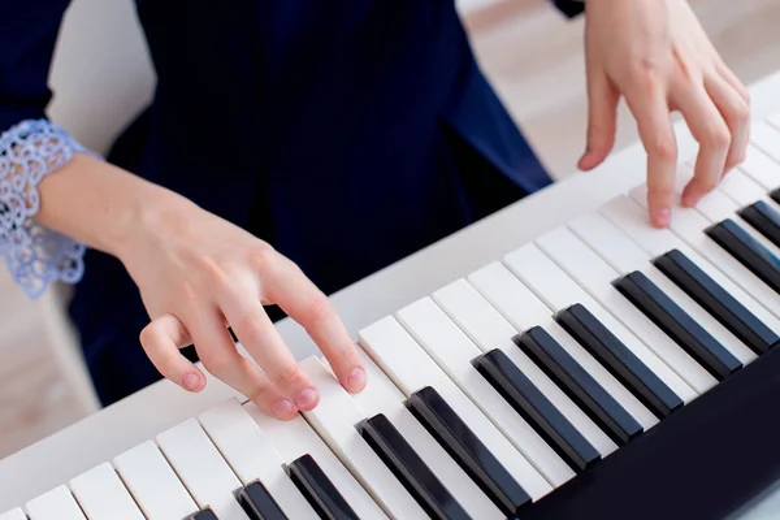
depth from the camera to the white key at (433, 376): 80.5 cm
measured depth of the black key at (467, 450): 77.0 cm
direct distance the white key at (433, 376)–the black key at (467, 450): 5.5 cm
